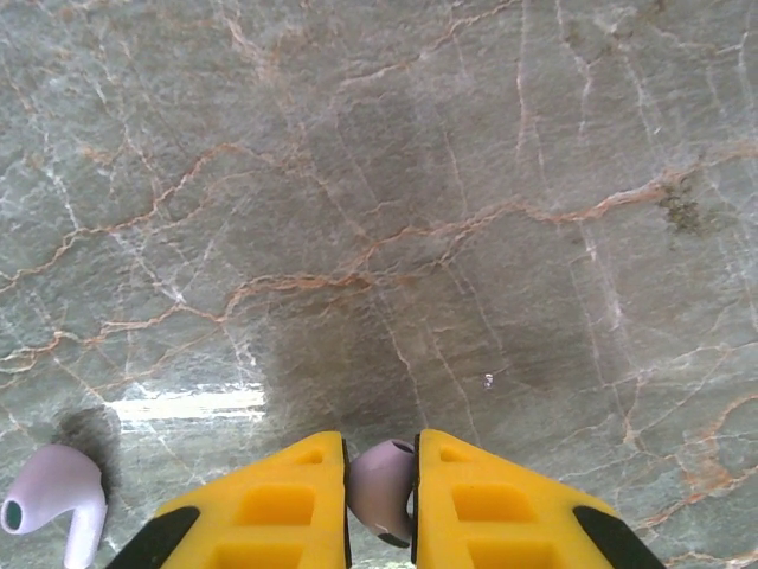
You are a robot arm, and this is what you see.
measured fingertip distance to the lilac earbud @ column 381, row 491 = 0.008 m.
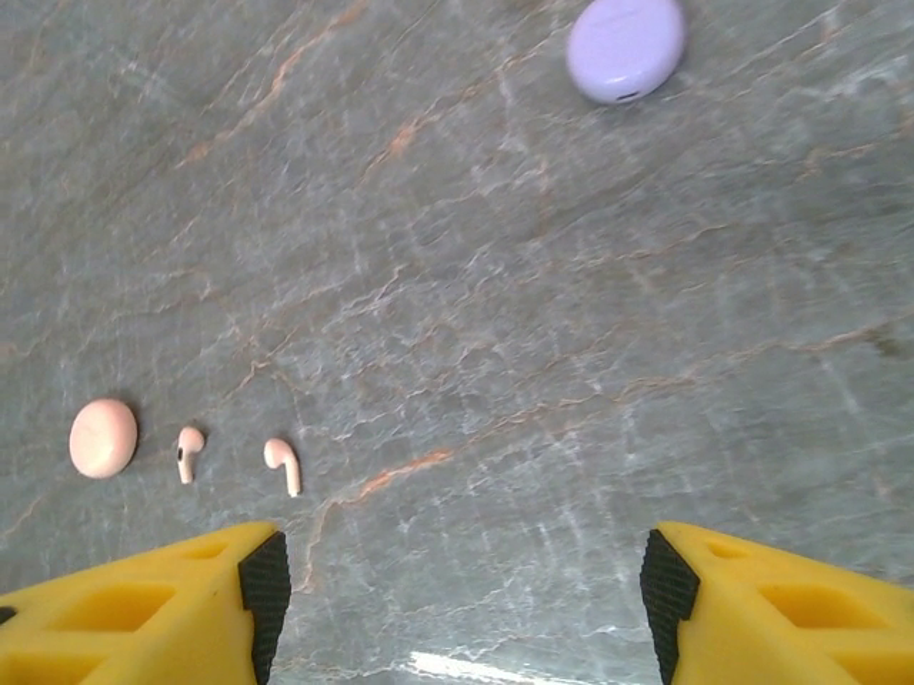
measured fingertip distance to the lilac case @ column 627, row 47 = 0.219 m.
